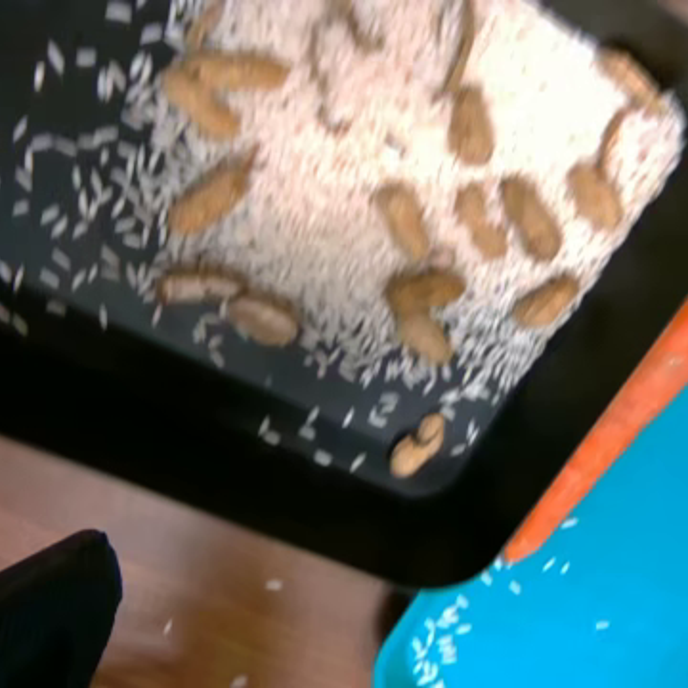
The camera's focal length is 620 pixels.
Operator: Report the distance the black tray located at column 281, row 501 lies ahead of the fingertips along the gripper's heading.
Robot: About 0.104 m
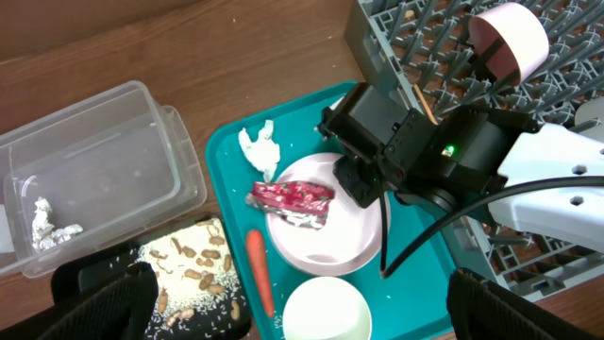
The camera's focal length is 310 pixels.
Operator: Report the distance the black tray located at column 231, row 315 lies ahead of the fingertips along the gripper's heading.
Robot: About 0.246 m
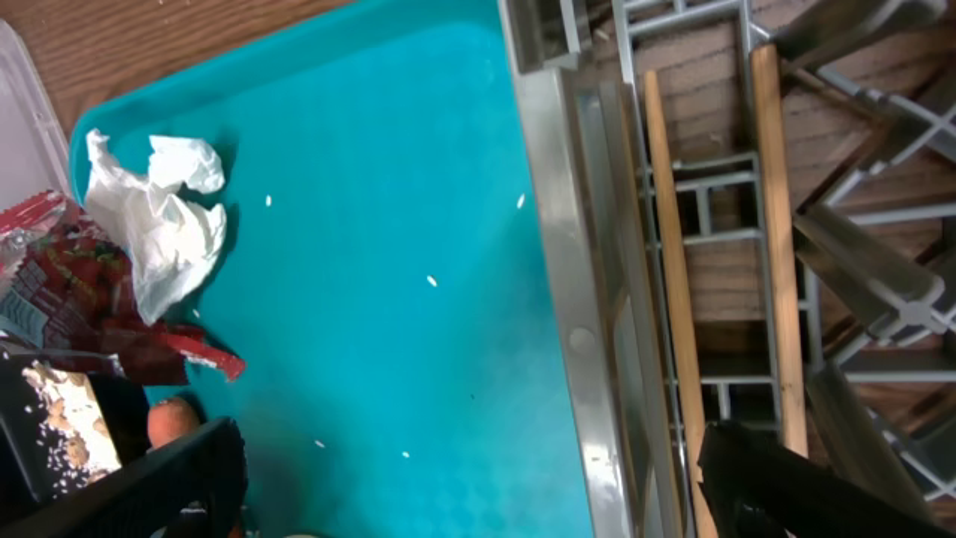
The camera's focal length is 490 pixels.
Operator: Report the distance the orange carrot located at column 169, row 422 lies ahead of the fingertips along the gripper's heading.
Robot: About 0.159 m
